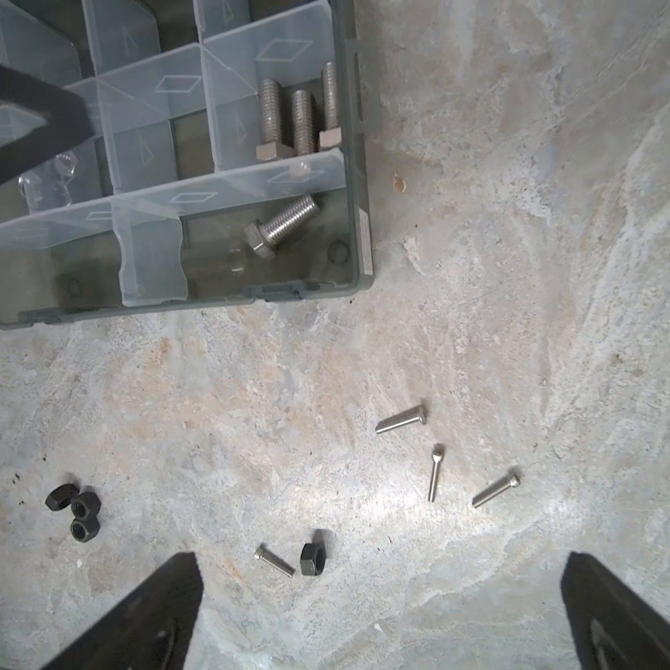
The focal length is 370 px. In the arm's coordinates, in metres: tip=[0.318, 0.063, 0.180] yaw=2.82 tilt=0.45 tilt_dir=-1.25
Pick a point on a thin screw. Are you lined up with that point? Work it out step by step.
Thin screw: pixel (507, 482)
Going straight down, the gripper lands at: (443, 412)
Offset right in the picture ≈ 0.042 m
Offset up in the picture ≈ -0.040 m
Picture right, in the arm's axes = (cos(yaw), sin(yaw)) = (cos(2.82), sin(2.82)) = (-0.949, 0.316)
Picture up, in the arm's axes = (-sin(yaw), cos(yaw)) = (-0.316, -0.949)
Move = offset right × picture right + offset up × picture up = 0.042 × (-0.949, 0.316) + (-0.040) × (-0.316, -0.949) = (-0.027, 0.051) m
Goal = tip + move = (0.318, 0.063) + (-0.027, 0.051) = (0.291, 0.114) m
Length of the move = √((-0.027)² + 0.051²) = 0.058 m
Lined up (within 0.02 m)? 0.058 ≥ 0.02, so no
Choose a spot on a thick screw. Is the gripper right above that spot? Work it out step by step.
Thick screw: pixel (269, 233)
Going straight down, the gripper lands at: (443, 412)
Offset right in the picture ≈ -0.115 m
Offset up in the picture ≈ 0.111 m
Picture right, in the arm's axes = (cos(yaw), sin(yaw)) = (cos(2.82), sin(2.82)) = (-0.949, 0.316)
Picture up, in the arm's axes = (-sin(yaw), cos(yaw)) = (-0.316, -0.949)
Move = offset right × picture right + offset up × picture up = -0.115 × (-0.949, 0.316) + 0.111 × (-0.316, -0.949) = (0.074, -0.142) m
Goal = tip + move = (0.318, 0.063) + (0.074, -0.142) = (0.392, -0.079) m
Length of the move = √(0.074² + (-0.142)²) = 0.160 m
Lined up (within 0.02 m)? 0.160 ≥ 0.02, so no
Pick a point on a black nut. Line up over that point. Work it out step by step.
Black nut: pixel (64, 494)
Going straight down, the gripper lands at: (443, 412)
Offset right in the picture ≈ -0.341 m
Offset up in the picture ≈ -0.089 m
Picture right, in the arm's axes = (cos(yaw), sin(yaw)) = (cos(2.82), sin(2.82)) = (-0.949, 0.316)
Picture up, in the arm's axes = (-sin(yaw), cos(yaw)) = (-0.316, -0.949)
Move = offset right × picture right + offset up × picture up = -0.341 × (-0.949, 0.316) + (-0.089) × (-0.316, -0.949) = (0.352, -0.023) m
Goal = tip + move = (0.318, 0.063) + (0.352, -0.023) = (0.670, 0.040) m
Length of the move = √(0.352² + (-0.023)²) = 0.353 m
Lined up before the move (within 0.02 m)? 0.353 ≥ 0.02, so no
